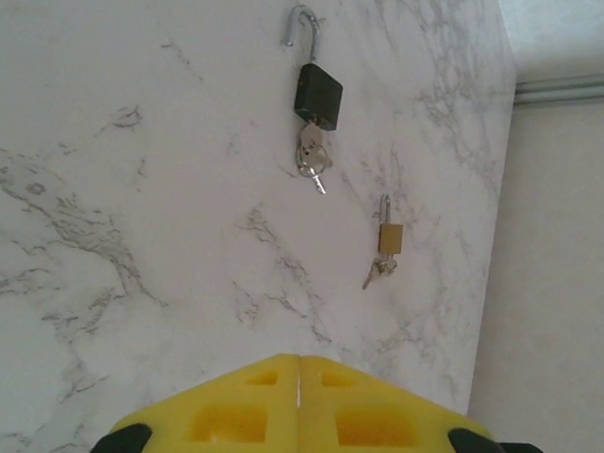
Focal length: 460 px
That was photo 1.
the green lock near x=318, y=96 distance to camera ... 26.3 cm
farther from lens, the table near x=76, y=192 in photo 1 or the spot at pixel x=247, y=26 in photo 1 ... the spot at pixel x=247, y=26 in photo 1
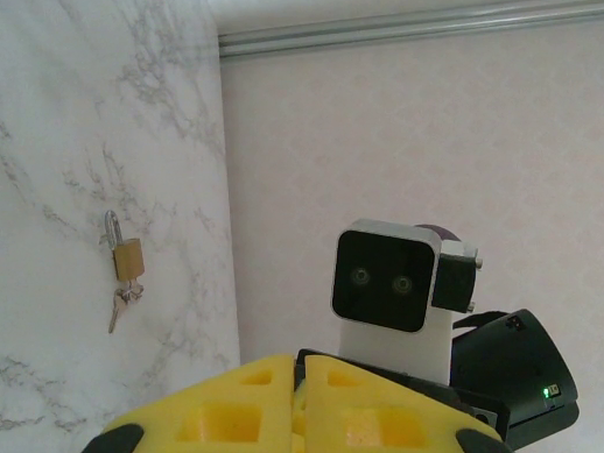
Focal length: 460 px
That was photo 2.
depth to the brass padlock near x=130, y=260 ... 29.9 cm
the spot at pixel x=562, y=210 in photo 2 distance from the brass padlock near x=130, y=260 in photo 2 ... 69.6 cm
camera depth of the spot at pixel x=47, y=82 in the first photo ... 14.9 cm
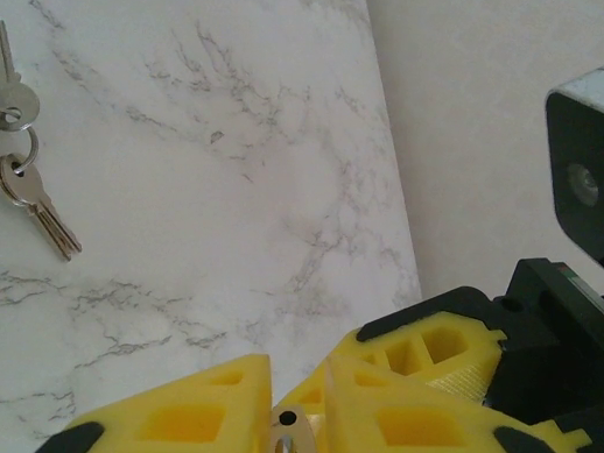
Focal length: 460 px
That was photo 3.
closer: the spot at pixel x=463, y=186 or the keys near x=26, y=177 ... the keys near x=26, y=177
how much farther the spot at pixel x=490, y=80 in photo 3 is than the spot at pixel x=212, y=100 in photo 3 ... 36.1 cm
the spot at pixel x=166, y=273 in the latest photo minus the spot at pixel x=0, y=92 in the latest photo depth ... 5.6 cm
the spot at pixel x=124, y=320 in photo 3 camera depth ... 17.5 cm
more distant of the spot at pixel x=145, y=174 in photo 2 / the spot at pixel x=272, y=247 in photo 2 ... the spot at pixel x=272, y=247 in photo 2
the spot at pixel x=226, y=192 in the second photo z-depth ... 69.7 cm
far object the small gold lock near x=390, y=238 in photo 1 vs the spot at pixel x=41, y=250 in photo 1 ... the small gold lock near x=390, y=238 in photo 1
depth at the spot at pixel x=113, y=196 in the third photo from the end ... 17.1 cm
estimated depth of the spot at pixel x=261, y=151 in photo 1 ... 24.1 cm
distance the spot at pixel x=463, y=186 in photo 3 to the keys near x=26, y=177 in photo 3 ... 59.0 cm
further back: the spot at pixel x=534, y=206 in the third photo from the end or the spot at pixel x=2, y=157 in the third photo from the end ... the spot at pixel x=534, y=206 in the third photo from the end
